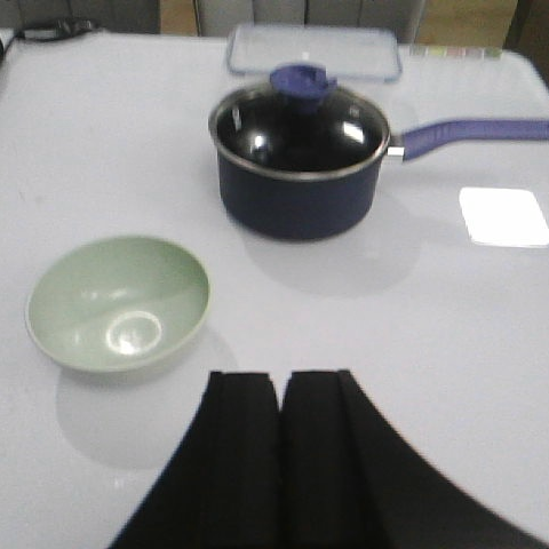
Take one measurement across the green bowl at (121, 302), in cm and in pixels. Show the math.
Real size ≈ 13.4 cm
Edges: (26, 321), (208, 288)
Size in pixels = √((208 − 26)² + (321 − 288)²) = 185 px
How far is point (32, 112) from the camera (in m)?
0.685
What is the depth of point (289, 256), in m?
0.533
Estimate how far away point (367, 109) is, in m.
0.549
